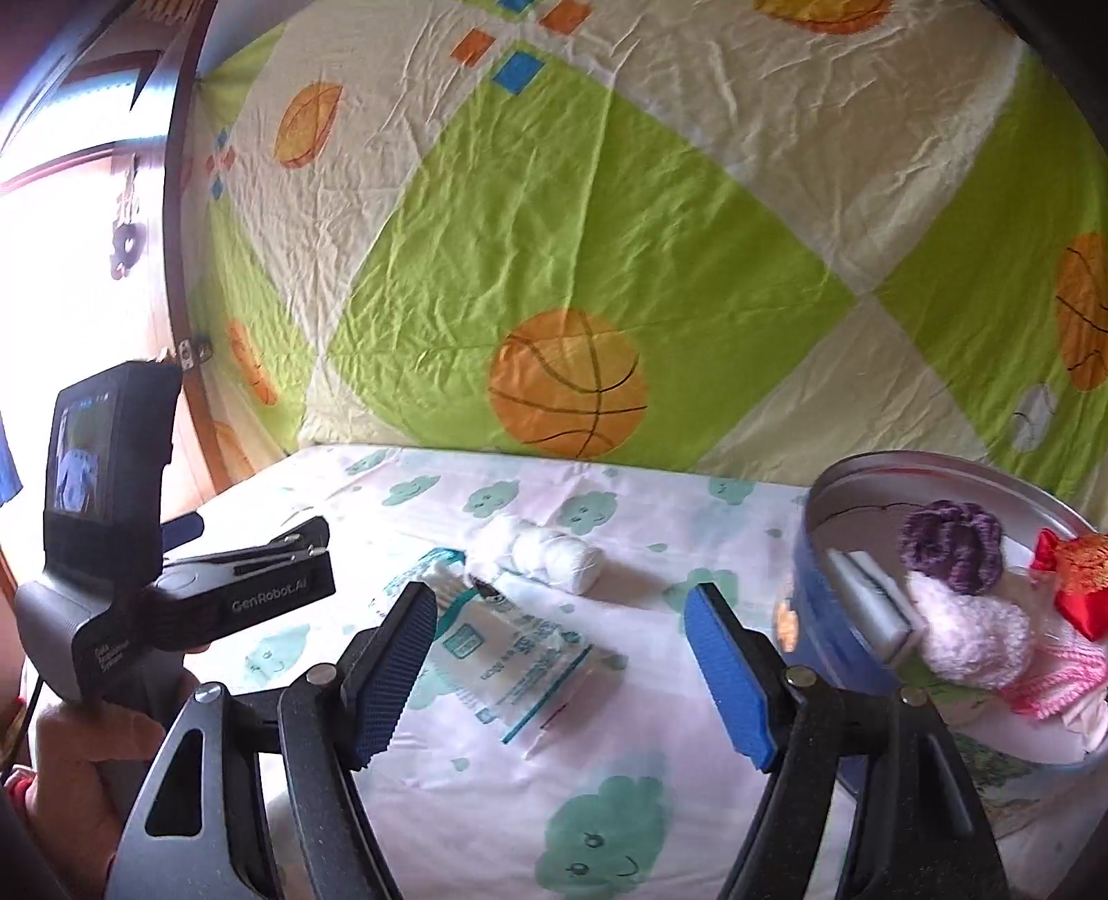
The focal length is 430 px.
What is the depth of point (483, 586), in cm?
22.9
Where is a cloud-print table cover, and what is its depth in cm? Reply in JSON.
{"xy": [636, 795], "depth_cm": 13.6}
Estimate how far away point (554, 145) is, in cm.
26.1
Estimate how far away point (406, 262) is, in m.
0.357
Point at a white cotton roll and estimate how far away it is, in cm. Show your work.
Pixel: (517, 545)
Endpoints: (531, 578), (541, 526)
Size in pixels = sqrt((541 - 531)**2 + (578 - 526)**2) = 53 px
True size ~ 3.4 cm
Depth = focal length * true size / size in pixels = 430 * 3.4 / 53 = 27.6 cm
